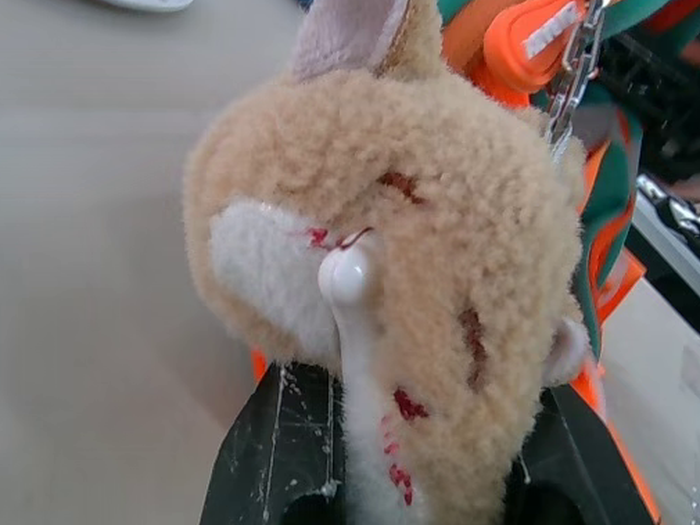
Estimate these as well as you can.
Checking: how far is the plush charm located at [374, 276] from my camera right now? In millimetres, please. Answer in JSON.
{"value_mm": 62}
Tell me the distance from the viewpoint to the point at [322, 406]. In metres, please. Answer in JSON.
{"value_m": 0.065}
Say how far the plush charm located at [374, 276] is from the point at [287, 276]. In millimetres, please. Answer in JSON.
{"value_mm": 12}
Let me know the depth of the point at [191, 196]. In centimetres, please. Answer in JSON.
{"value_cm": 8.2}
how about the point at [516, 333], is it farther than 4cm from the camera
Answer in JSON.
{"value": true}
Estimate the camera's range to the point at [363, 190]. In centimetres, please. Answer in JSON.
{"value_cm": 6.5}
